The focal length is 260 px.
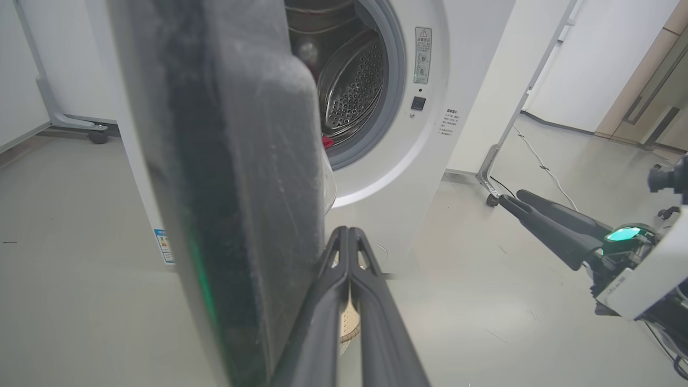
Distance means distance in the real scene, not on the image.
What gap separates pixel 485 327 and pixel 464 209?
0.505 meters

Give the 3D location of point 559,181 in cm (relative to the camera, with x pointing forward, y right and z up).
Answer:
(150.9, 126.1, 4.6)

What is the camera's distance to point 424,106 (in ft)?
1.429

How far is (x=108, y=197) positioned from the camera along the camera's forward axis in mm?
722

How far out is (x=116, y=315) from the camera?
18.98 inches

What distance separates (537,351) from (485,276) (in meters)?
0.213

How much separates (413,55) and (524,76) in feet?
2.721

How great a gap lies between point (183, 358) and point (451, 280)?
65.1cm

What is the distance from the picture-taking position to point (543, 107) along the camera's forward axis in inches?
104.08

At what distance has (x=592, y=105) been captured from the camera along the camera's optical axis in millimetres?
2527

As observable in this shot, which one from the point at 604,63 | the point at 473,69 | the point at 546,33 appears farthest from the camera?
the point at 604,63

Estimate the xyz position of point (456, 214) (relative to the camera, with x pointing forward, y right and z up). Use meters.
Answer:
(1.004, 0.427, -0.096)

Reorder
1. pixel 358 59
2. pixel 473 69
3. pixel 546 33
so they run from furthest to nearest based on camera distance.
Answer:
pixel 546 33 → pixel 358 59 → pixel 473 69

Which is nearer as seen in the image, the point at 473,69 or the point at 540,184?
the point at 473,69

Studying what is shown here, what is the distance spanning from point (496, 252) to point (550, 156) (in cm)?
145.1

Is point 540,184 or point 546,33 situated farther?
point 540,184

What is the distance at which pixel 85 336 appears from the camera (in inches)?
17.31

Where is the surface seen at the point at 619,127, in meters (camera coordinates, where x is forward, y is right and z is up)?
(2.613, 2.886, 0.666)

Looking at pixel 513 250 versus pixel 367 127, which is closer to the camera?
pixel 367 127

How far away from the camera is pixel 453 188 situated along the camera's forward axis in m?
1.167

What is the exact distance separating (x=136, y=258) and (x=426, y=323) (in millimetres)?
694

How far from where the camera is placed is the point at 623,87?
2.397 metres

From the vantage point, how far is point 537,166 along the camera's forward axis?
162.5 cm
